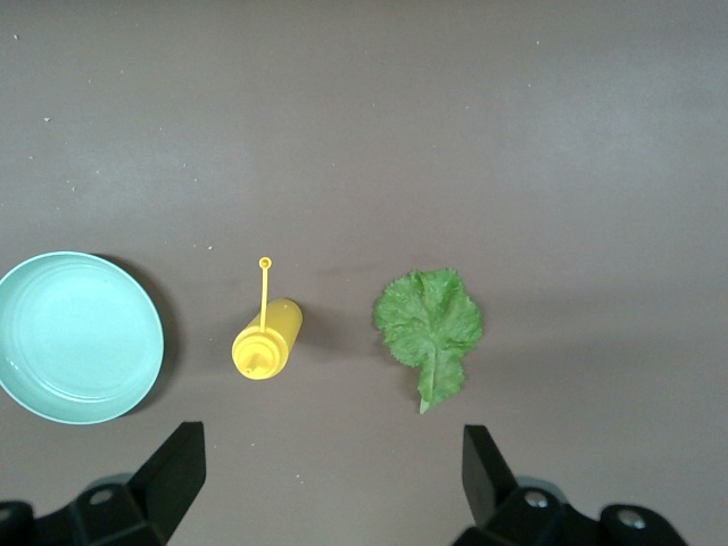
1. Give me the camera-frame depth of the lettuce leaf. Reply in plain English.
I'd estimate 49.9 centimetres.
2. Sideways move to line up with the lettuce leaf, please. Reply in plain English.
Estimate: 8.3 centimetres right.
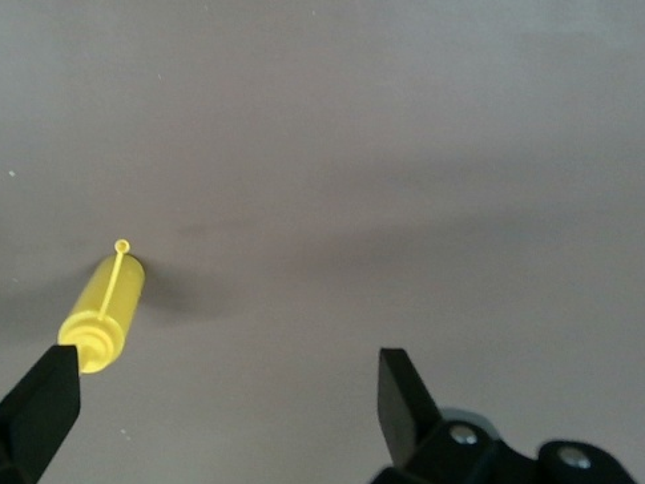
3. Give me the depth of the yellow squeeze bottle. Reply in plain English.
I'd estimate 37.1 centimetres.
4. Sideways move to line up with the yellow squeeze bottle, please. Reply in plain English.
Estimate: 11.0 centimetres left.
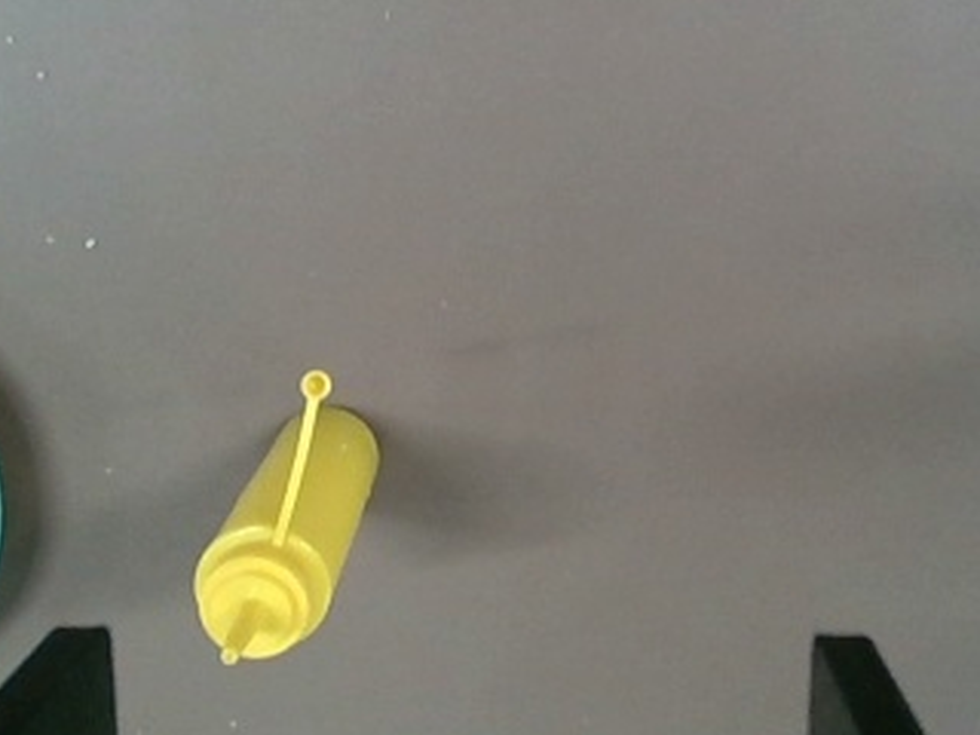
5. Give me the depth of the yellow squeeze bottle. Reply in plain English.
I'd estimate 39.8 centimetres.
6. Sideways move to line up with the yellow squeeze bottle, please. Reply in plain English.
Estimate: 8.2 centimetres left.
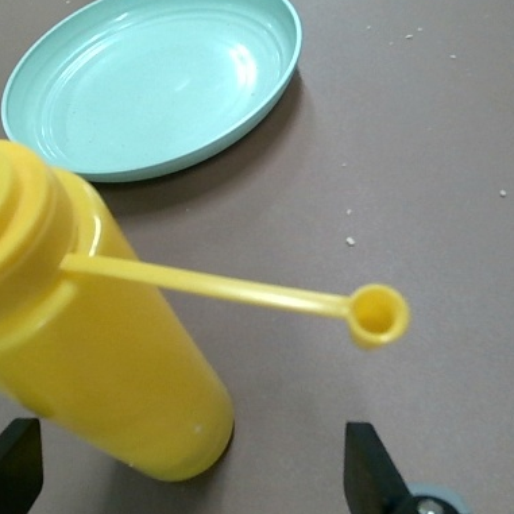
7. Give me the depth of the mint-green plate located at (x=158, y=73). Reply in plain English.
I'd estimate 35.6 centimetres.
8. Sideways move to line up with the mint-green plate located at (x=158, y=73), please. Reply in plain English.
Estimate: 3.8 centimetres left.
